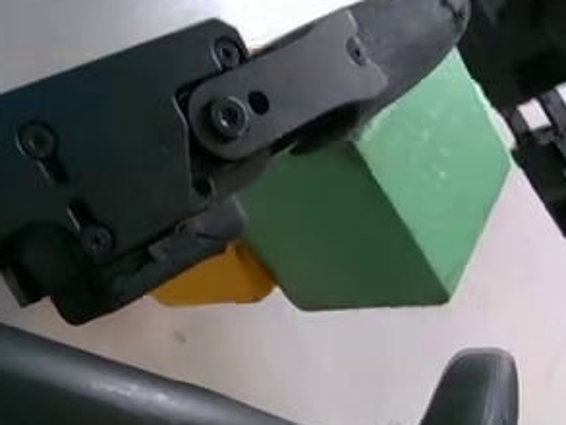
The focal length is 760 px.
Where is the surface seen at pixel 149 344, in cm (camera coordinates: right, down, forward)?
(-4.8, 4.8, 27.4)

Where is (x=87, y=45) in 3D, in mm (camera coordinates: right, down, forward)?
(-70, -59, 280)

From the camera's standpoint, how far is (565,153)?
1.033 feet

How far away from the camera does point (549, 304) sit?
49.4 centimetres

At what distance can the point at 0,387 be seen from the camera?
5.8cm

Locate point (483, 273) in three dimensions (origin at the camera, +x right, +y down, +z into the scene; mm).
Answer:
(119, 36, 444)

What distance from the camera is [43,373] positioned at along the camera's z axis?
61 millimetres

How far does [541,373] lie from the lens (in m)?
0.471

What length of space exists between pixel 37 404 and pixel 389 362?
32.2 cm

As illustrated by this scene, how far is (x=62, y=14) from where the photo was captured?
275mm

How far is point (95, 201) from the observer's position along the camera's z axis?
86mm

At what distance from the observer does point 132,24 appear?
0.296m

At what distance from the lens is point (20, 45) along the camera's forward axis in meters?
0.261
